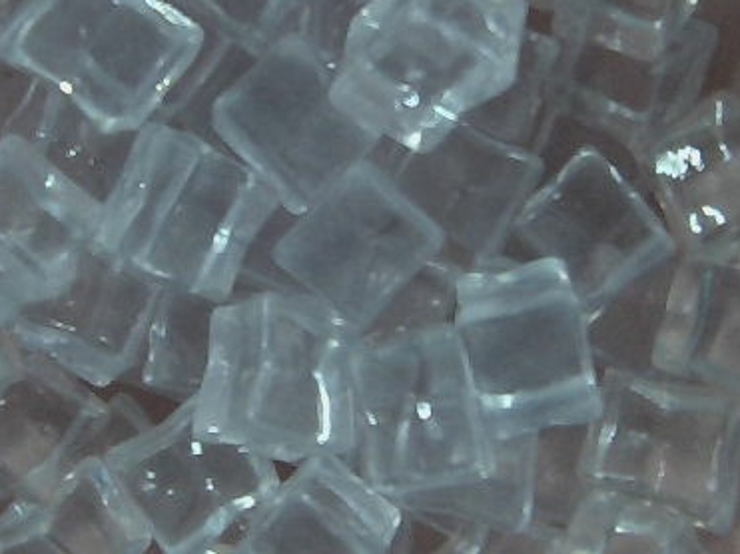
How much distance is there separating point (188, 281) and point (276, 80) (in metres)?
0.038

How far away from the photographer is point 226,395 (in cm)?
16.2

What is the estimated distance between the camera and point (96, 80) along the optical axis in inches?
5.87

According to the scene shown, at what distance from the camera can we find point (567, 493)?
0.580 feet

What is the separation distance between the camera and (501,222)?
6.72 inches

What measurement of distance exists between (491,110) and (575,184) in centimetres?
2.0

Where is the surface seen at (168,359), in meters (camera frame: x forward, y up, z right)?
(0.166, -0.015, -0.036)

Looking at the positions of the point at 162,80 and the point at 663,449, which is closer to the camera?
the point at 162,80

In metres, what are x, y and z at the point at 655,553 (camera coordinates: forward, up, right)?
(0.169, -0.047, 0.049)

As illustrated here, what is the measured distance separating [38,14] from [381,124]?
0.060 metres

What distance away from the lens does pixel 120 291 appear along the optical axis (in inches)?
6.36

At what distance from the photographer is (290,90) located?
0.159 meters

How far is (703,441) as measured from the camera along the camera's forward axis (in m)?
0.172

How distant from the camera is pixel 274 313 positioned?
0.527 ft

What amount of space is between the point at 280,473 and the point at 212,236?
0.045 m

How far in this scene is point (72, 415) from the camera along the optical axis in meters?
0.166

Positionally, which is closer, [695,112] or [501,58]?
[501,58]

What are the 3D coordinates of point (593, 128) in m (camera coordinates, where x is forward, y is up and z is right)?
(0.176, 0.028, 0.041)

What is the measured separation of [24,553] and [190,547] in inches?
1.15

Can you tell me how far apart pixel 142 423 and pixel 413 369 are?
0.166ft
